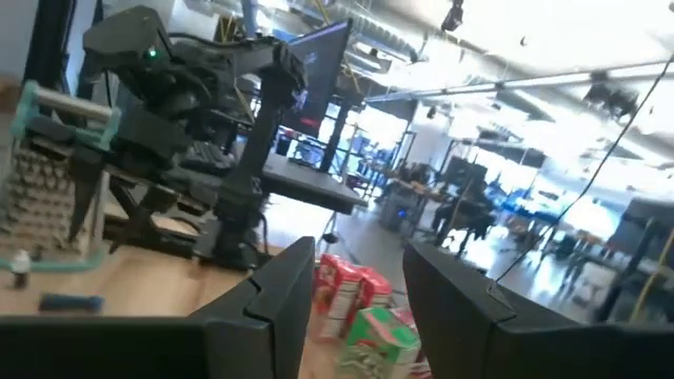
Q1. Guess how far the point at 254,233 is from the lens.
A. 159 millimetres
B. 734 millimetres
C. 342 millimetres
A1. B. 734 millimetres

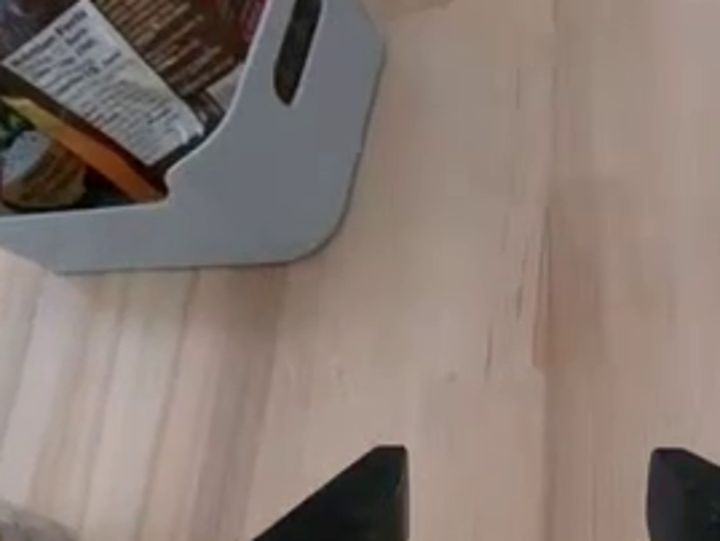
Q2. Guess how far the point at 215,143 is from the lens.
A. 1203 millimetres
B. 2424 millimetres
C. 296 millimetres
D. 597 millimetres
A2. C. 296 millimetres

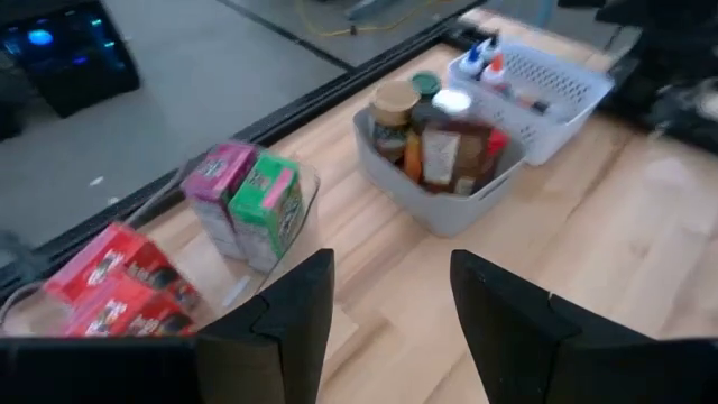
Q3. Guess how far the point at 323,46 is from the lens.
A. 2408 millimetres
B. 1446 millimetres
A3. A. 2408 millimetres

